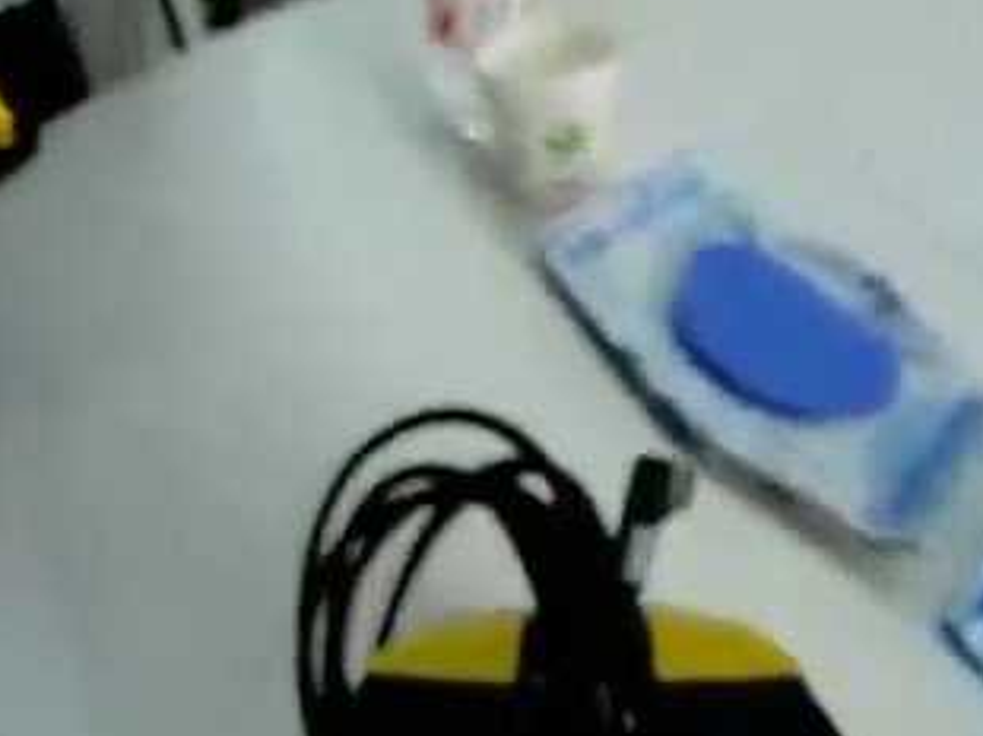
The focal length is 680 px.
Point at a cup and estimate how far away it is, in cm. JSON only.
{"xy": [527, 96], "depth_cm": 29.4}
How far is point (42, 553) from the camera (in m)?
0.214
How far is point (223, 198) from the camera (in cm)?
37.2
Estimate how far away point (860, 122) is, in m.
0.408
